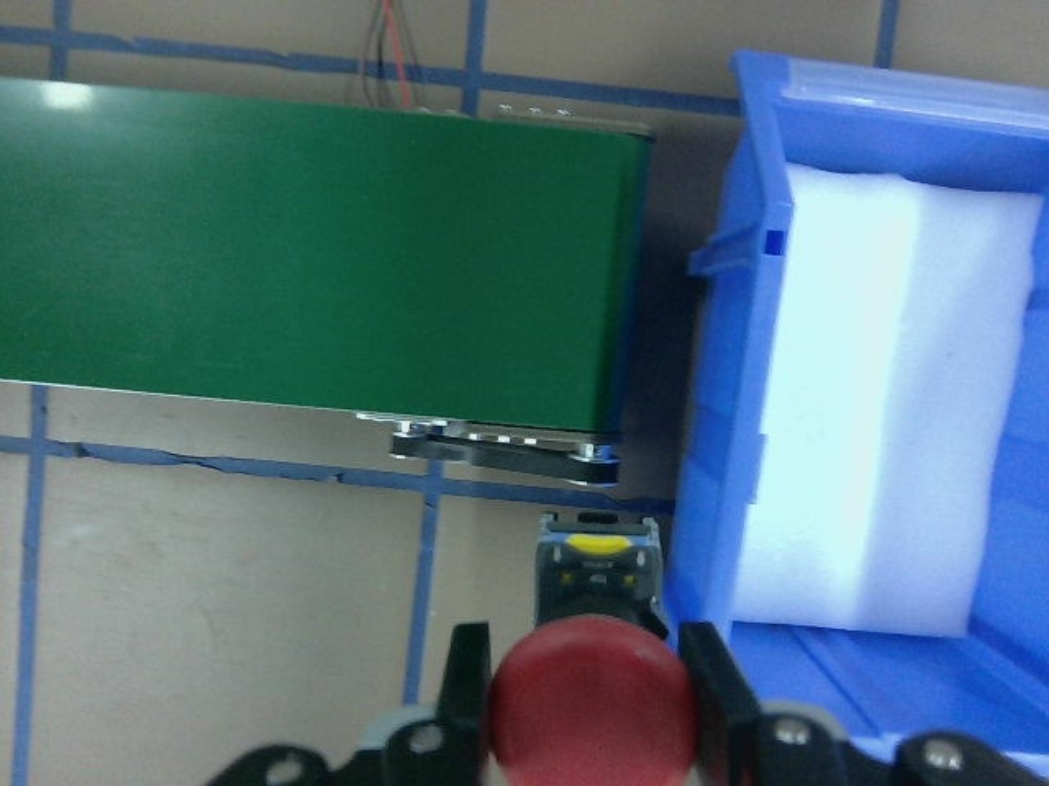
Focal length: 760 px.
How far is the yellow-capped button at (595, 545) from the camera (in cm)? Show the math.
Actual span ≈ 1.4 cm
Edge pixels: (569, 545), (630, 545)
Span in the image = 630 - 569 = 61 px
Depth = focal length · actual span / span in the image = 760 · 1.4 / 61 = 17.4 cm
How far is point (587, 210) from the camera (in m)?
0.38
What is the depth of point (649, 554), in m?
0.17
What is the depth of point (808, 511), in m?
0.43
